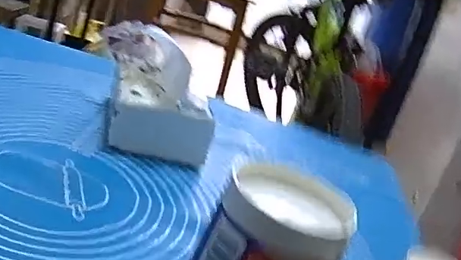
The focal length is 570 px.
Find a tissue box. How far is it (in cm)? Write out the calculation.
Location: (144, 128)
Endpoints: (108, 111), (211, 141)
Apparent span = √((211 − 108)² + (141 − 111)²) = 107 px
Actual span ≈ 9.1 cm
Depth = focal length × actual span ÷ apparent span = 570 × 9.1 ÷ 107 = 48.5 cm
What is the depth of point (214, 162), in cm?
51.5
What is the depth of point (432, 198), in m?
1.352
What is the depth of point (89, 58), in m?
0.678
